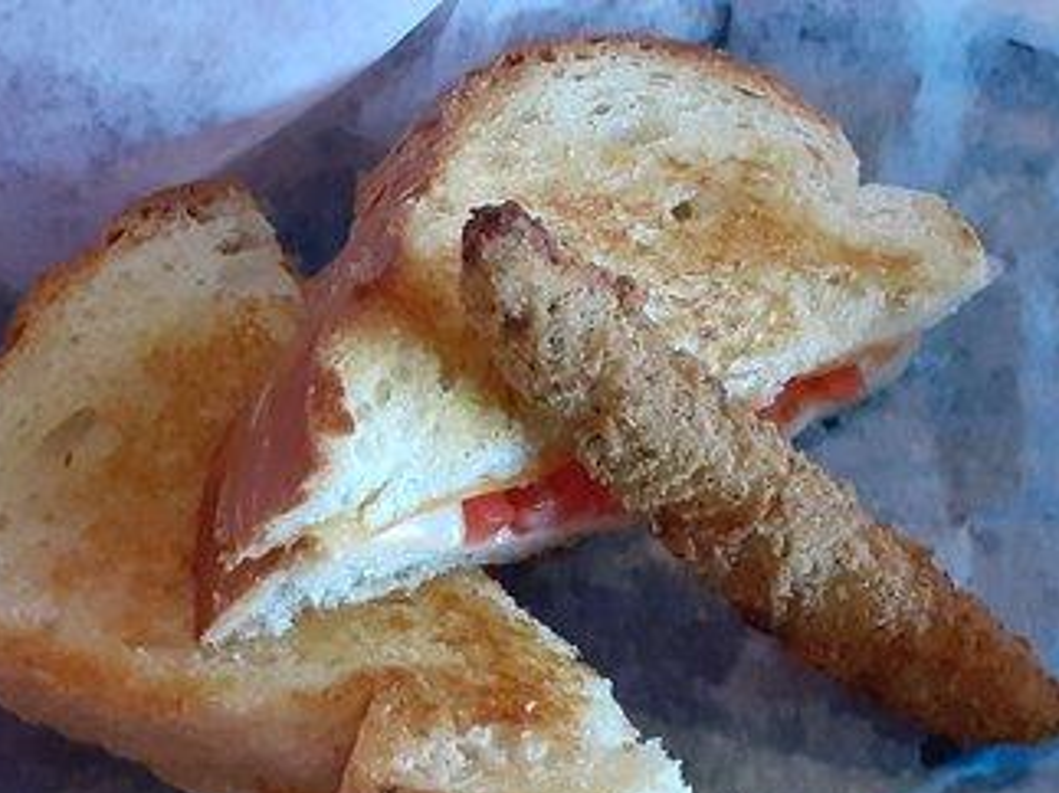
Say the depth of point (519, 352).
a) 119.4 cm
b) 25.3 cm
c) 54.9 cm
c
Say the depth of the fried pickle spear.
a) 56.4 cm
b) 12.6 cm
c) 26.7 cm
a
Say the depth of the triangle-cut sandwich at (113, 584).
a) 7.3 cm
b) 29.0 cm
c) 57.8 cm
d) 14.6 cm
c
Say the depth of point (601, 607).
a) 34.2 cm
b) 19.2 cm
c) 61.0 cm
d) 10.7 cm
c
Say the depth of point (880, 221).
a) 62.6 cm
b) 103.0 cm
a
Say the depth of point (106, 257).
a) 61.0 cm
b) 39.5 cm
a
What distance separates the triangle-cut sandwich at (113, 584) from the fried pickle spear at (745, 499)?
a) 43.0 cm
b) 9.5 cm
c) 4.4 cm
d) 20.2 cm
b
